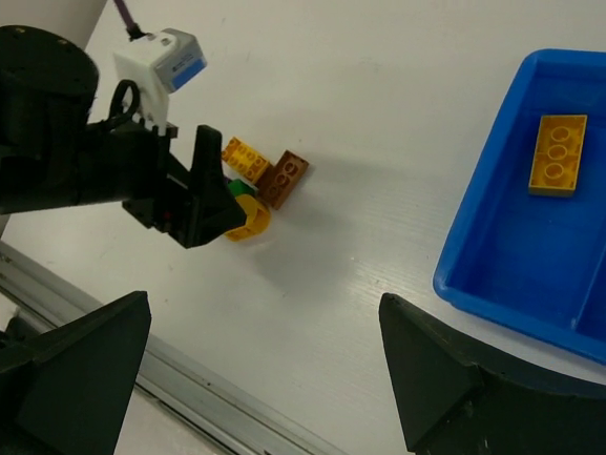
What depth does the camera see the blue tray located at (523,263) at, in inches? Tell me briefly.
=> The distance between the lens and the blue tray located at (523,263) is 13.4 in.
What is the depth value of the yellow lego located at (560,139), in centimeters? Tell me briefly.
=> From the lens, the yellow lego located at (560,139) is about 33.5 cm away.
